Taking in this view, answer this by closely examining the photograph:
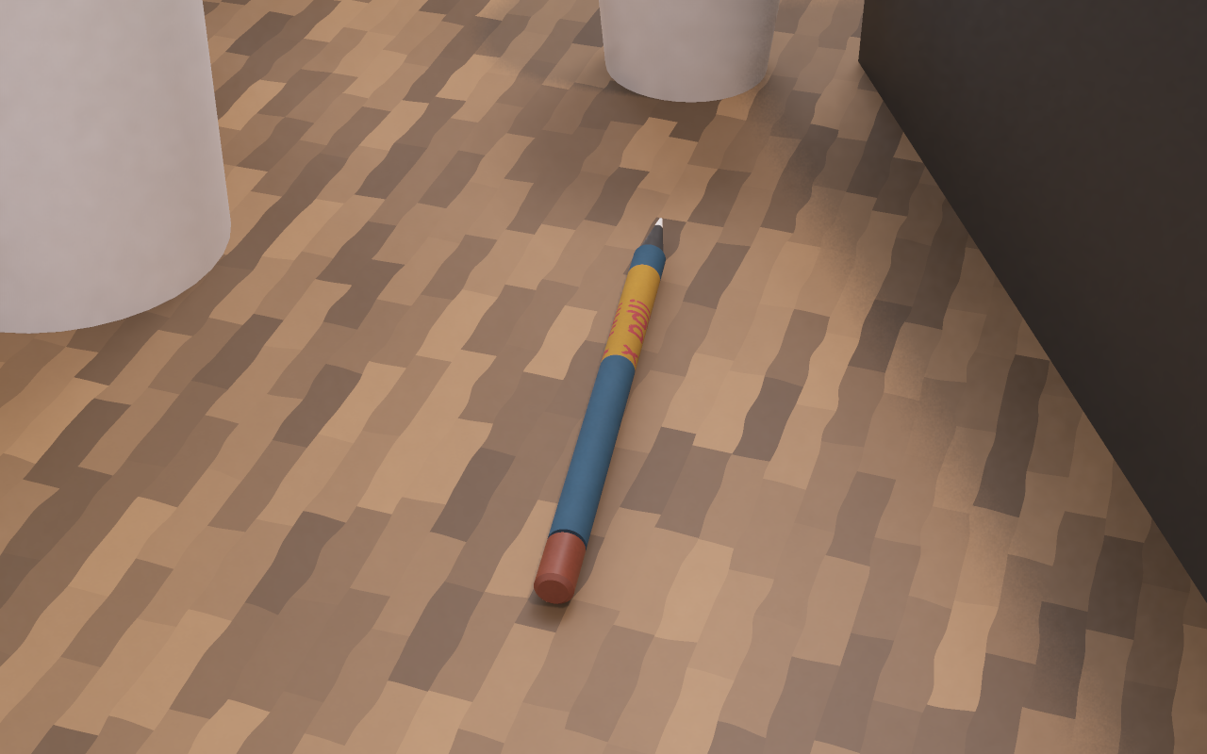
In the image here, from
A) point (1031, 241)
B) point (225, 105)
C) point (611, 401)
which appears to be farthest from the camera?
point (225, 105)

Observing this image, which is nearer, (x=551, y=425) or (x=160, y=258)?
(x=551, y=425)

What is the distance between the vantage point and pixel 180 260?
457mm

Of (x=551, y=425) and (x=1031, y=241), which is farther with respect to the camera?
(x=1031, y=241)

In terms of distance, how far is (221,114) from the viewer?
53.7 cm

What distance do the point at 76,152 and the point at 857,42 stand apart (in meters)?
0.261

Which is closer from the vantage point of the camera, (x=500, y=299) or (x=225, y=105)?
(x=500, y=299)

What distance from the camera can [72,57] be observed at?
410mm

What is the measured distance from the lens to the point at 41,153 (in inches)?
16.51

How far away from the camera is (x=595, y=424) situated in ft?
1.334

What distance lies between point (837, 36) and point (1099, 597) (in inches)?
10.21

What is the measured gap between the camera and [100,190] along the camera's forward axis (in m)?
0.431

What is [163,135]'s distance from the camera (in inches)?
17.20

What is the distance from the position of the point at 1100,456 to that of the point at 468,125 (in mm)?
213

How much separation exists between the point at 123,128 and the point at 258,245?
0.062m

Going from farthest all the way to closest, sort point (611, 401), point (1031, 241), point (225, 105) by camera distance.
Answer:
point (225, 105)
point (1031, 241)
point (611, 401)

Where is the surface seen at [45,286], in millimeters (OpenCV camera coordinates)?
(-133, -22, 440)

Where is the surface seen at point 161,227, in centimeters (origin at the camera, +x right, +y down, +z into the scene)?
(-10.8, -3.6, 44.8)

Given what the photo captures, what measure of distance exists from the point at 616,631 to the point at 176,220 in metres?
0.163

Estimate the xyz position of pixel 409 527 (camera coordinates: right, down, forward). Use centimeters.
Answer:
(-4.1, 3.2, 39.1)

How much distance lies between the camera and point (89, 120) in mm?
420

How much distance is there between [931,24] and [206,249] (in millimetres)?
203

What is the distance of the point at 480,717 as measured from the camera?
0.347 metres
